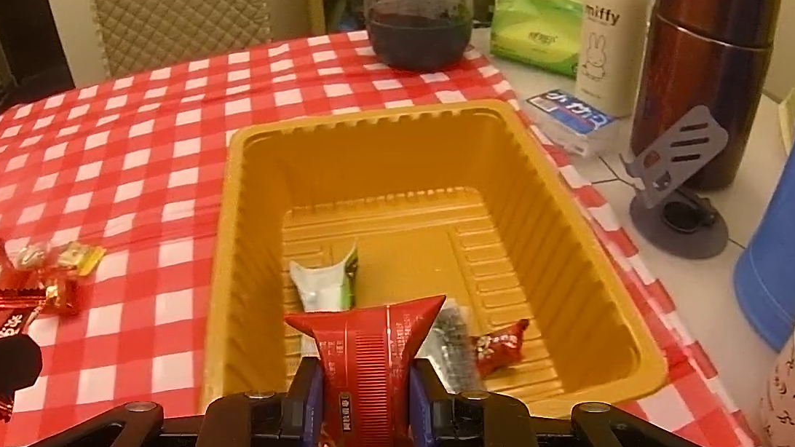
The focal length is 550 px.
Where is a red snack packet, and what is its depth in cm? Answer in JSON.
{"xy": [368, 349], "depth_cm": 13.9}
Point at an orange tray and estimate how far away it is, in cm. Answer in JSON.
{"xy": [448, 199], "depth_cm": 42.3}
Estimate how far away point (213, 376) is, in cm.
24.1
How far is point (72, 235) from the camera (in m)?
0.430
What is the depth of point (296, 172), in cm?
41.4
